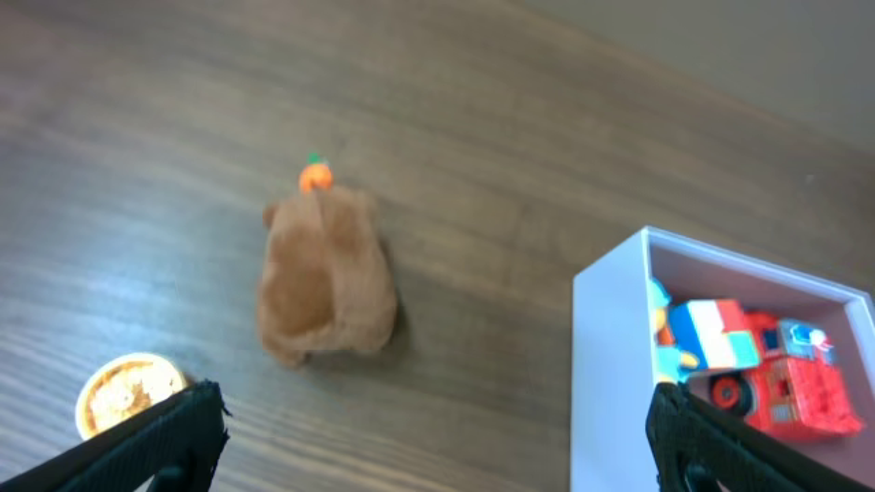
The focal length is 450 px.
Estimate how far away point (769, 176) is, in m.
0.505
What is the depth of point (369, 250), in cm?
24.6
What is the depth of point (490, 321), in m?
0.336
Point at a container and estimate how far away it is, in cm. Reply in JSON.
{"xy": [703, 272], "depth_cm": 32.6}
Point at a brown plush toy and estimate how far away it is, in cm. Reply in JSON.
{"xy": [326, 289], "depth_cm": 22.8}
